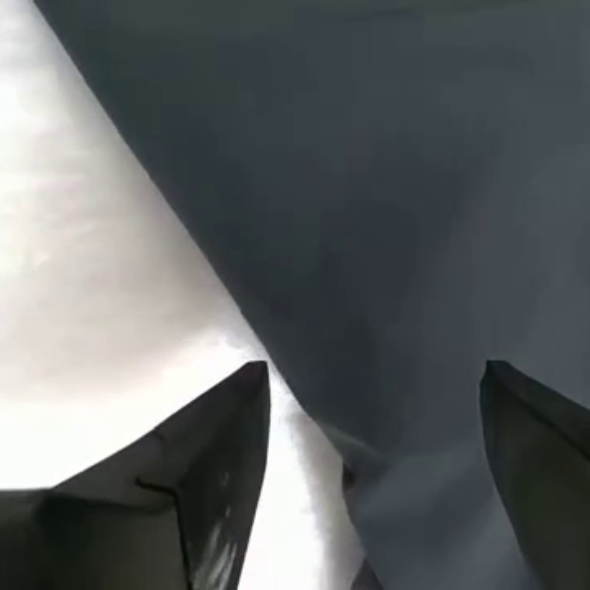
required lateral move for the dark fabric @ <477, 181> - Right
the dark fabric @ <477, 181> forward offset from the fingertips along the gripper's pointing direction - 6.2 centimeters
